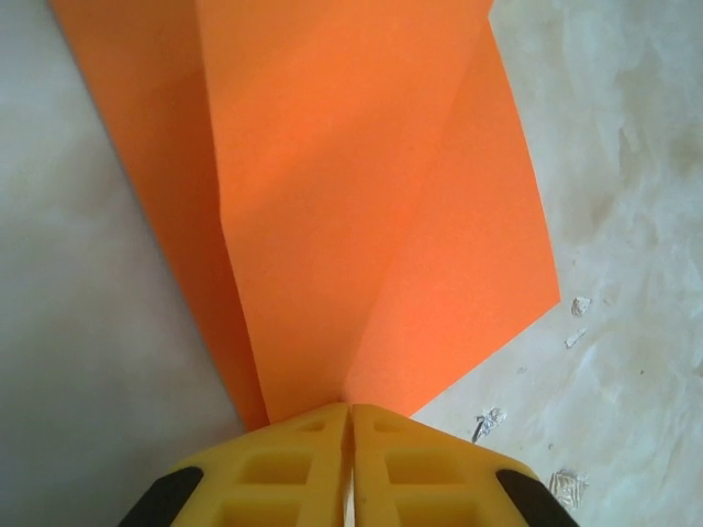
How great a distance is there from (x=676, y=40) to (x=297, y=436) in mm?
192

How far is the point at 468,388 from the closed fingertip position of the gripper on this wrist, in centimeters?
3.7

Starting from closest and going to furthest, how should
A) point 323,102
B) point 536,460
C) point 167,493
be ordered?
point 167,493 < point 323,102 < point 536,460

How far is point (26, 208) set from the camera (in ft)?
0.218

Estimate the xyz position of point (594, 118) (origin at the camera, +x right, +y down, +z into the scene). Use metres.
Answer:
(0.079, -0.047, 0.136)

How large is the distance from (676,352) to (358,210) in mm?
152

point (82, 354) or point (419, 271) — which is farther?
point (419, 271)

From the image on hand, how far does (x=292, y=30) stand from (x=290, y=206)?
0.035 m

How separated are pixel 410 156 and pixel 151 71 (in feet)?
0.184

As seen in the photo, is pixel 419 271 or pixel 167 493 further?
pixel 419 271

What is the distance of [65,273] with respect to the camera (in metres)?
0.069

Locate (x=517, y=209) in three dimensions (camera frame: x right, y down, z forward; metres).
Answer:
(0.048, -0.016, 0.119)

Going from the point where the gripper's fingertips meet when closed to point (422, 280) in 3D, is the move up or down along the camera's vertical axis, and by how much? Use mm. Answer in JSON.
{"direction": "up", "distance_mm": 31}

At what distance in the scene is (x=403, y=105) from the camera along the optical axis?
0.325 feet

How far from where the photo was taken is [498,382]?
0.388ft

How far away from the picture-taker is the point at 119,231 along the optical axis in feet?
0.239

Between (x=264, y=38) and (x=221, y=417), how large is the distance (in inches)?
2.87

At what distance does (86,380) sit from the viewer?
0.071 m

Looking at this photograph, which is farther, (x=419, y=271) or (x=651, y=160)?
(x=651, y=160)

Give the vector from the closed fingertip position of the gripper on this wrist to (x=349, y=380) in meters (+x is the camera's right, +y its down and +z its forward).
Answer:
(0.000, -0.010, 0.000)

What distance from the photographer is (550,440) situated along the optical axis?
13.0 cm

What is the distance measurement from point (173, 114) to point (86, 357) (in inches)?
1.71

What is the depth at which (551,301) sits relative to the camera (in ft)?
0.420

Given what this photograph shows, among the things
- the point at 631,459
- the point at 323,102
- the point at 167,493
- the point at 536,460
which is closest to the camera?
the point at 167,493

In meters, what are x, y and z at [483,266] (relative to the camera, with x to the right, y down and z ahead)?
(0.036, 0.000, 0.112)

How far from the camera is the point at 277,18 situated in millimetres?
83

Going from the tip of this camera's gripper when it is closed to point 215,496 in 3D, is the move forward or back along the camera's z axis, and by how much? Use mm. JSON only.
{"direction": "back", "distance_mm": 37}
